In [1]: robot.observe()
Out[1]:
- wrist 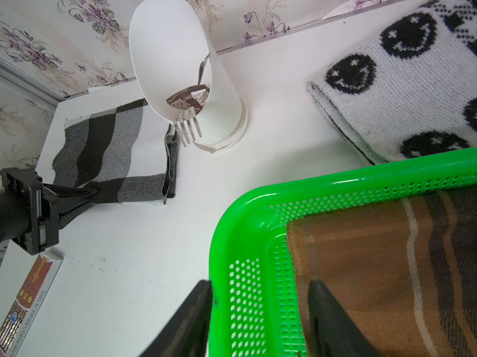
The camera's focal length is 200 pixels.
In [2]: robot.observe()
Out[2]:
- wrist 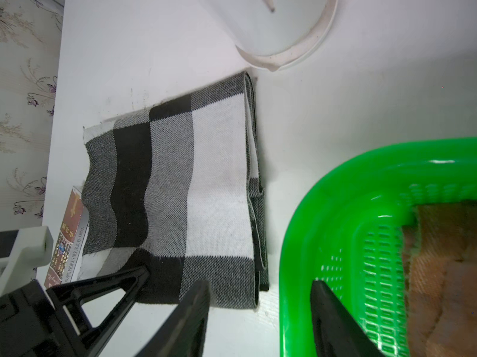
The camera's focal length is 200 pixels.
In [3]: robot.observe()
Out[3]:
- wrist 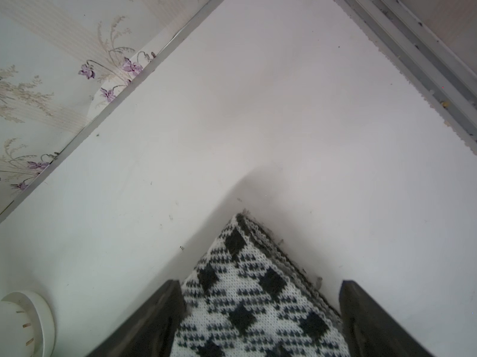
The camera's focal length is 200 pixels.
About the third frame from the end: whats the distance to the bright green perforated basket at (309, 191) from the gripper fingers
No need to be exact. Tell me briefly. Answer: Approximately 0.14 metres.
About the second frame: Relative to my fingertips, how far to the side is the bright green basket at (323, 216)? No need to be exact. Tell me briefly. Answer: 0.04 metres right.
